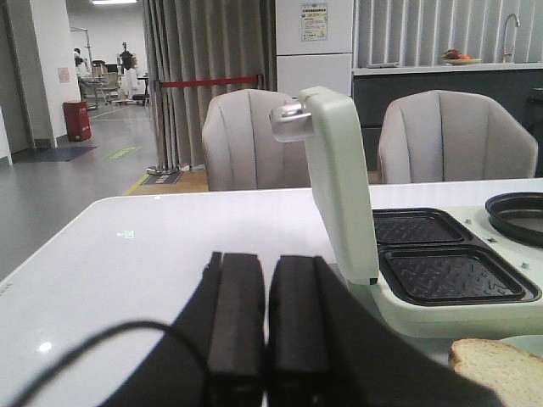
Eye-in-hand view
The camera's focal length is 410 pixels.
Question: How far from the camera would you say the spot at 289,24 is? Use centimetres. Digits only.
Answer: 310.3

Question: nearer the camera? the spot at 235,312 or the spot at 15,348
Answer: spot at 235,312

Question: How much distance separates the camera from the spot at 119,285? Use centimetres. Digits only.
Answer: 54.3

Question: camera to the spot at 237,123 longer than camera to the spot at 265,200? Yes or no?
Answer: Yes.

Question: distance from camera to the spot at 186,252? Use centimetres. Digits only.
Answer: 62.9

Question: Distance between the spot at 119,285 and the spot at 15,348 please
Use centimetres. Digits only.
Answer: 13.7

